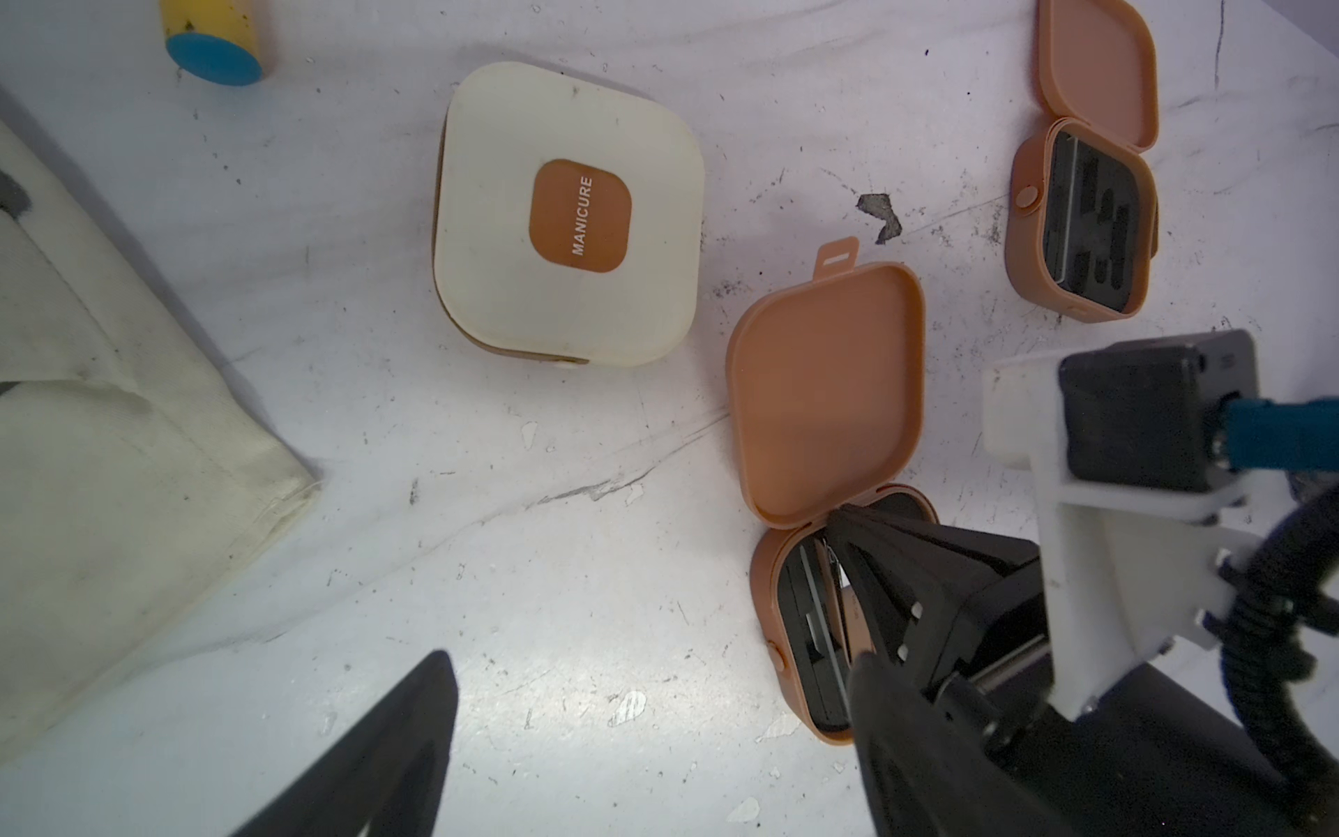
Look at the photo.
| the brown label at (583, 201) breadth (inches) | 1.6 |
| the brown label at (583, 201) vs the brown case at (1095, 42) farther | brown case |
